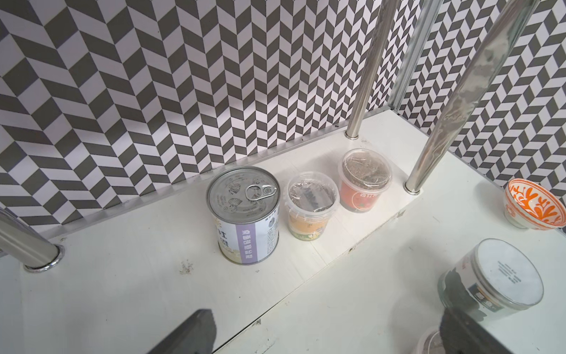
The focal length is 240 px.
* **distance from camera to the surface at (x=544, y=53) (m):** 0.423
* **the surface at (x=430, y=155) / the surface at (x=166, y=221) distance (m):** 0.380
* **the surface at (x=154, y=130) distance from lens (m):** 0.383
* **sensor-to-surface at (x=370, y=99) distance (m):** 0.666
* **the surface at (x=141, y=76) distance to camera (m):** 0.334
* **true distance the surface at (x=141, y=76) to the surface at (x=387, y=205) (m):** 0.384
